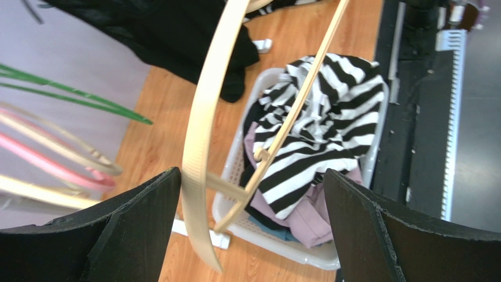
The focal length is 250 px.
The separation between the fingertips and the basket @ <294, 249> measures 32.2 centimetres.
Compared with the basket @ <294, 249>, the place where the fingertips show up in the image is higher.
